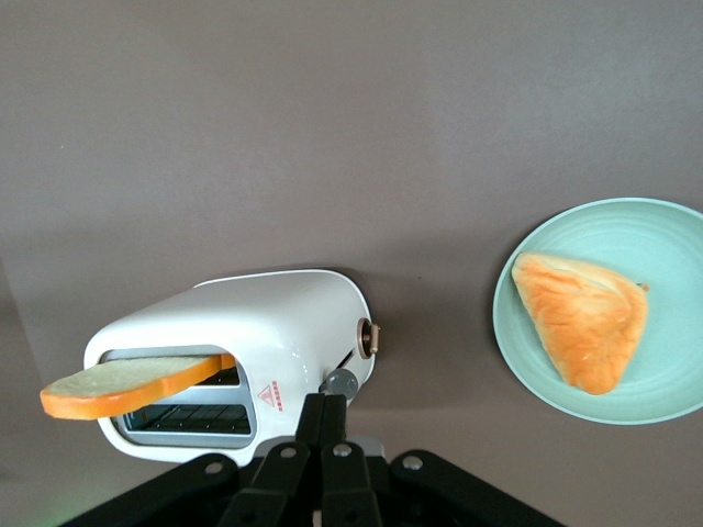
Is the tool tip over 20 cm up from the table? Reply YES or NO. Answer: YES
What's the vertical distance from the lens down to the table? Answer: about 40.8 cm
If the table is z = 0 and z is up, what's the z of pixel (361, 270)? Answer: about 0.0 cm
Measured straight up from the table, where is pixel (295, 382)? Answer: about 15.7 cm
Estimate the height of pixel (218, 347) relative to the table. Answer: about 15.7 cm
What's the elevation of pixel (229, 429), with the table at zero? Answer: about 14.5 cm
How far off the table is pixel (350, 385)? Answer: about 14.2 cm
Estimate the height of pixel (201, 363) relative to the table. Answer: about 16.3 cm
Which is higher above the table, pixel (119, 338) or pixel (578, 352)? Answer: pixel (119, 338)
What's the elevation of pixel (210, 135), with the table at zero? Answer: about 0.0 cm
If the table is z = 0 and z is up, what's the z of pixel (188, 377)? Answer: about 17.7 cm
